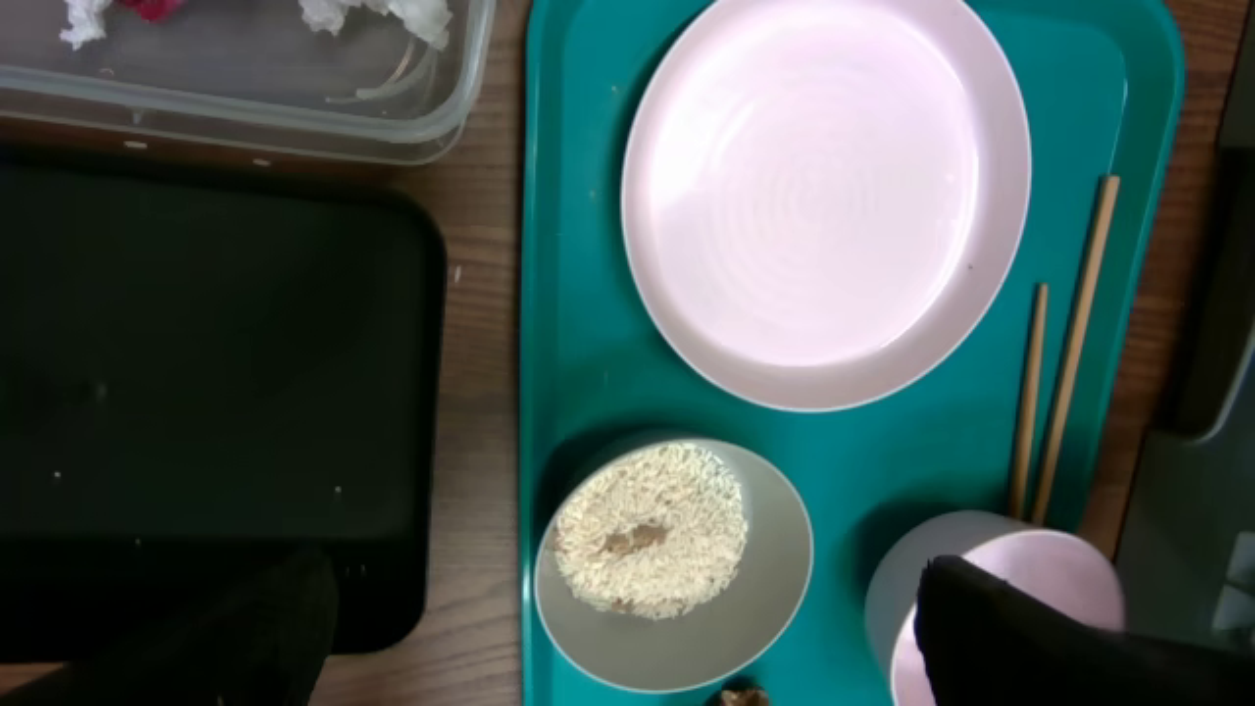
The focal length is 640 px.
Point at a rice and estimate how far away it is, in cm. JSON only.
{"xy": [652, 520], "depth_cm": 29.1}
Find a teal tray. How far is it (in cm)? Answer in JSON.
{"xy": [891, 461], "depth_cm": 33.0}
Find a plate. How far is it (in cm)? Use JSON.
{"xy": [830, 163], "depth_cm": 28.0}
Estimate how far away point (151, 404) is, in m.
0.25
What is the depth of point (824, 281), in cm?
29.3
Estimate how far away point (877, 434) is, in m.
0.32
